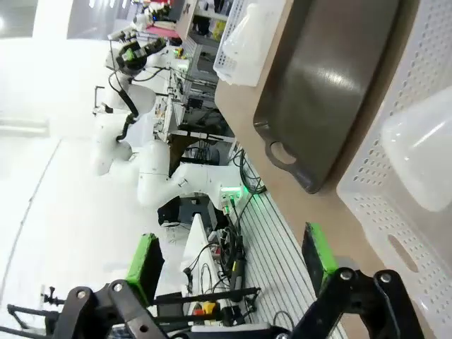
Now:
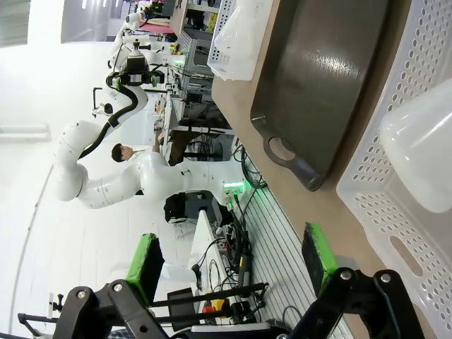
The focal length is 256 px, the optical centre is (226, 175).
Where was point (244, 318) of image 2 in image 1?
[234, 322]
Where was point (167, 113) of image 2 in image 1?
[167, 116]
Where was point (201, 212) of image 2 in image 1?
[196, 215]
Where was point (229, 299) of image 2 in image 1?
[220, 302]
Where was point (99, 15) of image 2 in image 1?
[105, 14]
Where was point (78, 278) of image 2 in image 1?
[69, 277]
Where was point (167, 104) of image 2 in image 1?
[167, 108]
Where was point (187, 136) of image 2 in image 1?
[185, 141]
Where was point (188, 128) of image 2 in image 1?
[187, 132]
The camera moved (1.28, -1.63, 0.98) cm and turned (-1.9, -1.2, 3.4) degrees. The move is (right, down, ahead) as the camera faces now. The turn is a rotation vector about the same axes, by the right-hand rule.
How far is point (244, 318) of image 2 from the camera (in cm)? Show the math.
Match in image 1: (234, 322)
Lens distortion: too large to triangulate
Depth by eye ≈ 86.8 cm
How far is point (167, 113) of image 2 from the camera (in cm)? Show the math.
Match in image 1: (167, 116)
Lens distortion: small
With the camera's turn undone = (167, 116) rotated by (1.9, 1.2, -3.4) degrees = (169, 111)
Disparity in x = 169 − 167 = 2 px, too small to triangulate
Depth by eye ≈ 253.2 cm
